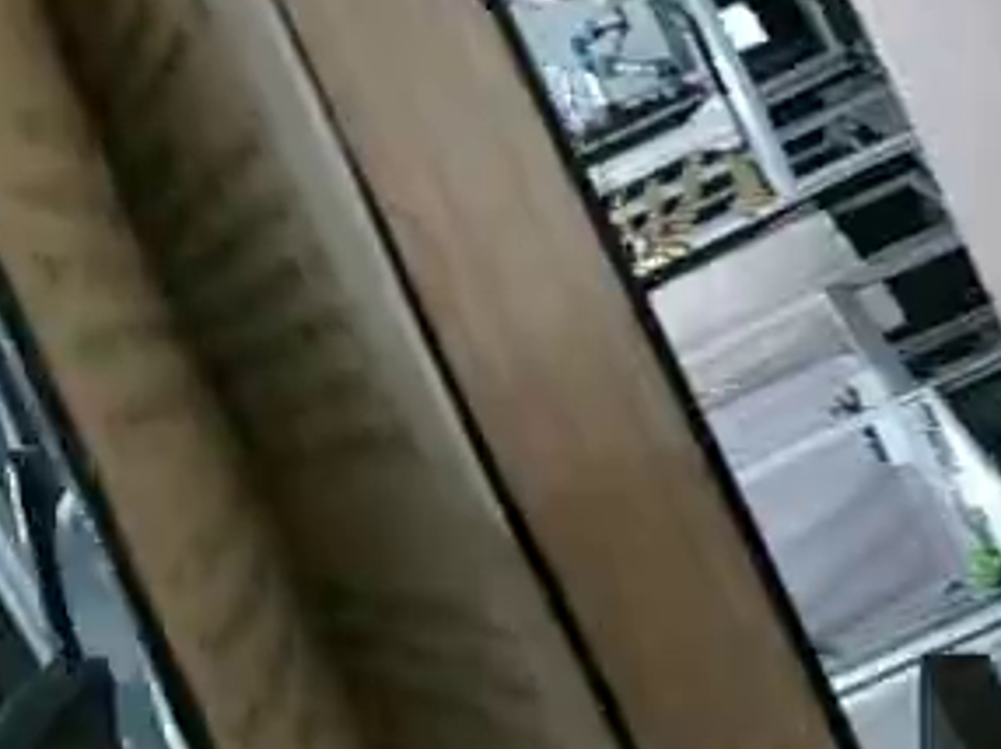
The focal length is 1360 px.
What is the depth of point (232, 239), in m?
0.135
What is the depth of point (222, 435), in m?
0.148
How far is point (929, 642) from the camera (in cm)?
154.9
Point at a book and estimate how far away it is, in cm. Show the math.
Pixel: (516, 729)
Opposite edges: (34, 353), (545, 116)
Span in the image = sqrt((545 - 34)^2 + (353 - 116)^2) = 563 px
Actual span: about 5.1 cm
Distance = focal length * actual span / span in the image = 1360 * 5.1 / 563 = 12.3 cm
